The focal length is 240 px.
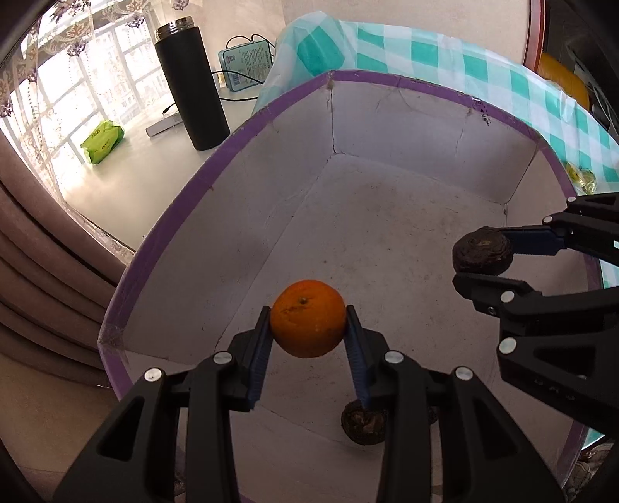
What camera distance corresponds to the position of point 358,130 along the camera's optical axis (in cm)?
25.2

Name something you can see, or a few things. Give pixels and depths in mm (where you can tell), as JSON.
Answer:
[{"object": "teal tin", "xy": [248, 64], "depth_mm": 434}, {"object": "black flask", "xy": [190, 83], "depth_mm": 230}, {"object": "green packet", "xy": [103, 141]}]

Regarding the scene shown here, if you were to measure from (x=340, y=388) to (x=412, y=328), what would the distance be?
76 millimetres

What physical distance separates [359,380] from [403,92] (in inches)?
10.21

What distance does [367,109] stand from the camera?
22.5 cm

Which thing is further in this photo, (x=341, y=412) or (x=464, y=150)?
(x=464, y=150)

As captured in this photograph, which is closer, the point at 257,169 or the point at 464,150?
the point at 257,169

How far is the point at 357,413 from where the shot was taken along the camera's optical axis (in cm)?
13.4

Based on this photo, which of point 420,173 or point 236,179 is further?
point 420,173

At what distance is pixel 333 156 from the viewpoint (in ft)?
0.95

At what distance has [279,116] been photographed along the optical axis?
0.17 m

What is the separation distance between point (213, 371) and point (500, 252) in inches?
6.02

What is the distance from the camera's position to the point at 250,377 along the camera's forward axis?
69mm

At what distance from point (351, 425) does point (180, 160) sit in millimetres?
408

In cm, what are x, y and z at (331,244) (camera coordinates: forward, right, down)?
(22.7, 2.1, -1.0)

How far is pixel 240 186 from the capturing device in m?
0.16

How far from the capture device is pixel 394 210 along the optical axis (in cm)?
23.8

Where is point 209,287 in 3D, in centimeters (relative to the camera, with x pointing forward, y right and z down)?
(16.2, -7.2, 2.3)
